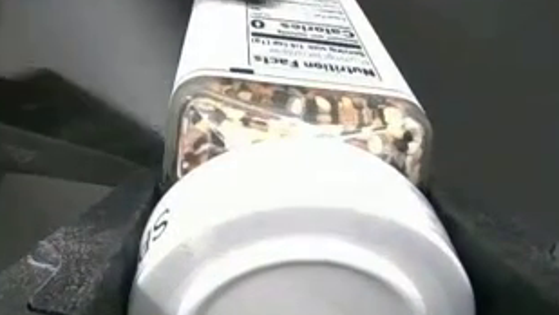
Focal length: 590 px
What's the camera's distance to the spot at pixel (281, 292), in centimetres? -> 7.5
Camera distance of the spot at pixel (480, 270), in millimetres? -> 79
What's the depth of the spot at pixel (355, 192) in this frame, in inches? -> 2.9
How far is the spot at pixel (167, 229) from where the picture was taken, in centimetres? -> 7.6
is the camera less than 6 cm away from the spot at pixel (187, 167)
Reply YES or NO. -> NO
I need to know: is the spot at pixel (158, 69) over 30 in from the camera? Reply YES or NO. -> NO
